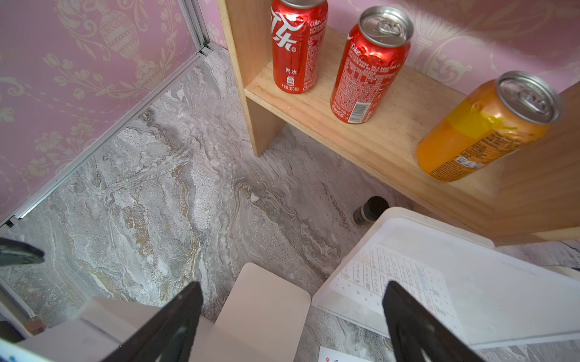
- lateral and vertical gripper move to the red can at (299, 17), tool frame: 7 mm right, 133 mm up.
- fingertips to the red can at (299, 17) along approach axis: 194 mm.
